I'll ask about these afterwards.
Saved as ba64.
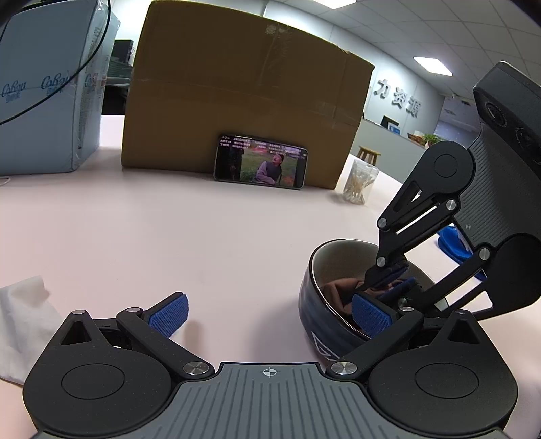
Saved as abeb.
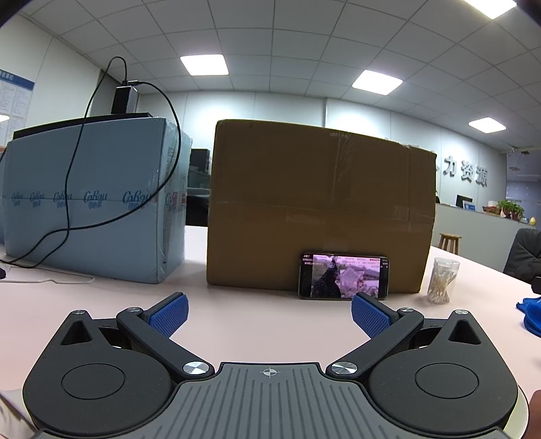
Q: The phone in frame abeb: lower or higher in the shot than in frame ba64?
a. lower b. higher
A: a. lower
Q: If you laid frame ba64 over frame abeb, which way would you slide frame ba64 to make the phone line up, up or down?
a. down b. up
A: a. down
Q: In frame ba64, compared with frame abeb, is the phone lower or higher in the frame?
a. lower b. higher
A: b. higher
